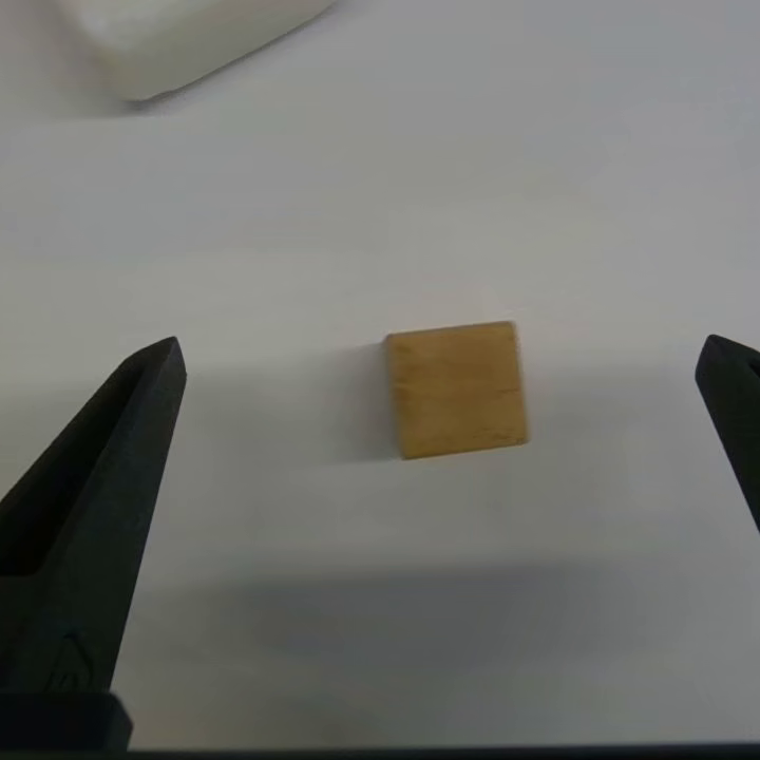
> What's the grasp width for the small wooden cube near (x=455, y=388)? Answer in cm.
roughly 2.9 cm
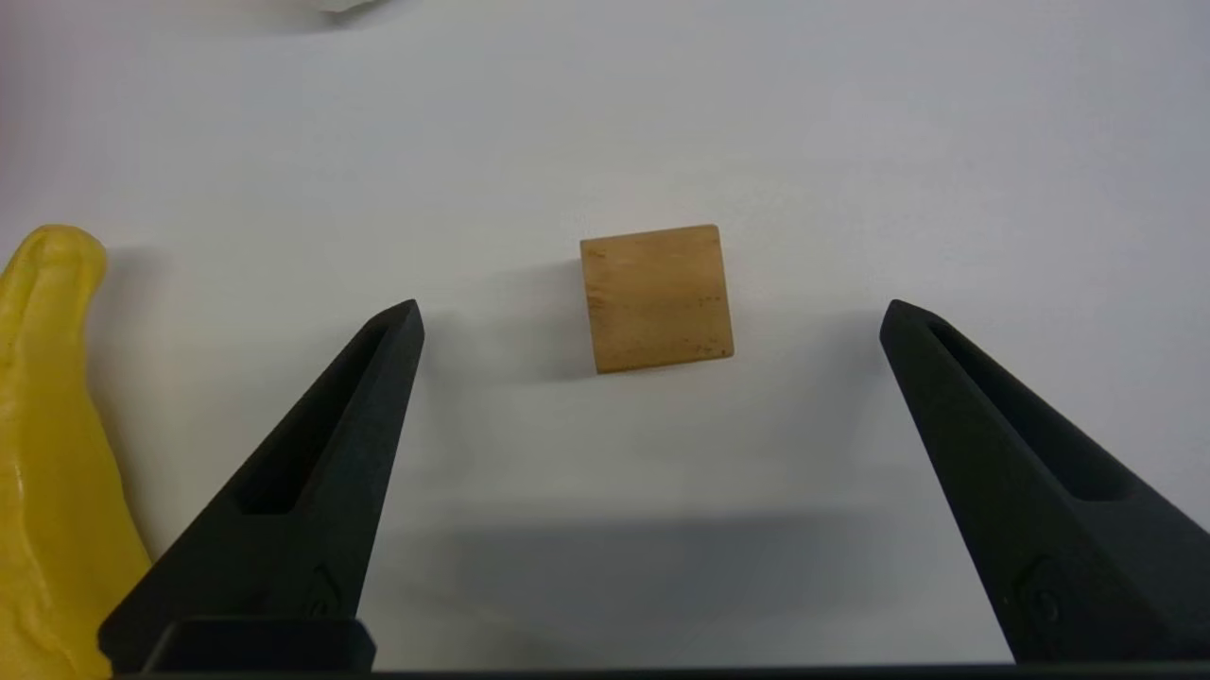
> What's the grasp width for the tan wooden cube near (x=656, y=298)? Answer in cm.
roughly 2.8 cm
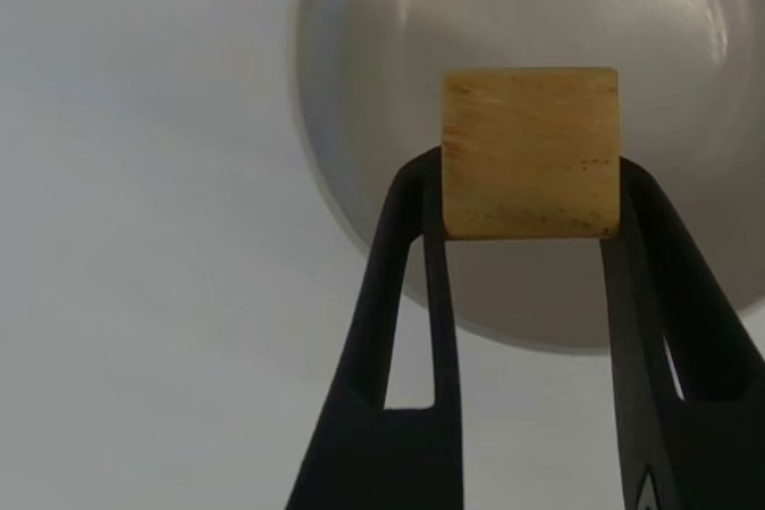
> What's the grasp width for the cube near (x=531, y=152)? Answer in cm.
roughly 2.7 cm
